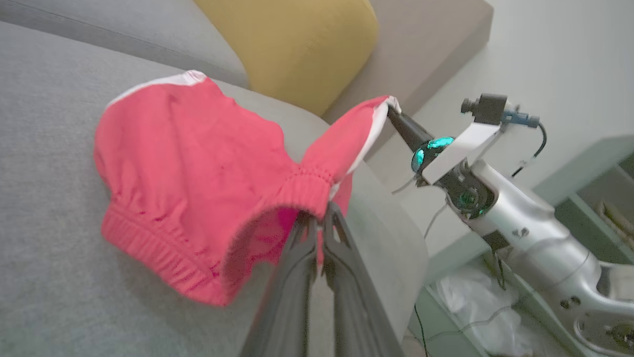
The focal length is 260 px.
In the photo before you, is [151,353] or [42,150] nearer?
[151,353]

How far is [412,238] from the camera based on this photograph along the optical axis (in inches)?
22.31

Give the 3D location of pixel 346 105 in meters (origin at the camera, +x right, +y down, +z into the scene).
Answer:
(0.105, -0.255, 0.914)

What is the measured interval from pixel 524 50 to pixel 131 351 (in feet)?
3.836

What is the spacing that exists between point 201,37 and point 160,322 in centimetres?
68.2

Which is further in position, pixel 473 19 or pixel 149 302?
pixel 473 19

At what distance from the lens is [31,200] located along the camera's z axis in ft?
0.459

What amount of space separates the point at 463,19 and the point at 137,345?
94.4 centimetres

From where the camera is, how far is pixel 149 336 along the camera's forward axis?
0.448 ft

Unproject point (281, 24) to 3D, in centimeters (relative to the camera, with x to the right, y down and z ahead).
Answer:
(-9.0, -39.2, 66.7)

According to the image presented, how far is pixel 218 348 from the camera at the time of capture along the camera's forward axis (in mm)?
158

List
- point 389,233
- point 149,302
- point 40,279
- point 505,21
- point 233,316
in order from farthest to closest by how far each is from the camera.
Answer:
point 505,21, point 389,233, point 233,316, point 149,302, point 40,279

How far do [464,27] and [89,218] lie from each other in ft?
3.010

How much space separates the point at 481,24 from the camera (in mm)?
717

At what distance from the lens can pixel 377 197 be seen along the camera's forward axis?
1.927ft

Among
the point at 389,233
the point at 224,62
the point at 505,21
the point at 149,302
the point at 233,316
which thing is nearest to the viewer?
the point at 149,302

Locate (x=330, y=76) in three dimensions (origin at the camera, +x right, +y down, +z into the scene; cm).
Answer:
(4.4, -32.7, 84.4)

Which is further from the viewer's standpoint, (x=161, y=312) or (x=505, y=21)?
(x=505, y=21)

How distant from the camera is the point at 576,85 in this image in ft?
2.548

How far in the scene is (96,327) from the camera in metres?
0.124

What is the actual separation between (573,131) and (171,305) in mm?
1119

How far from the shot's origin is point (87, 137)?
0.630ft

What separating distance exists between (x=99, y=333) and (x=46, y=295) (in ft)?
0.103
